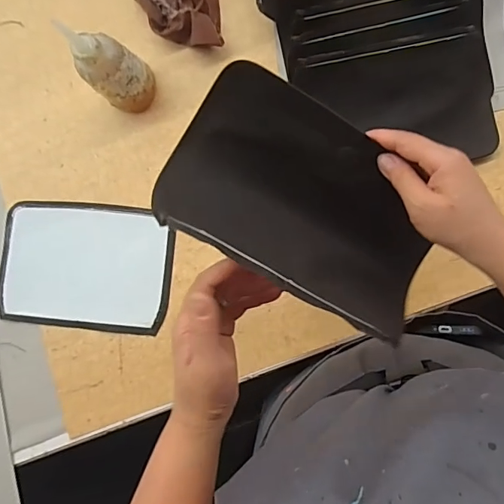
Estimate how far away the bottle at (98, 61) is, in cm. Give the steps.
Opposite edges: (53, 20), (150, 105)
Actual size ≈ 14.9 cm
Size in the image = sqrt((150 - 53)^2 + (105 - 20)^2) = 129 px
Focal length ≈ 440 px
Distance from the camera = focal length * actual size / size in the image = 440 * 14.9 / 129 = 50.8 cm
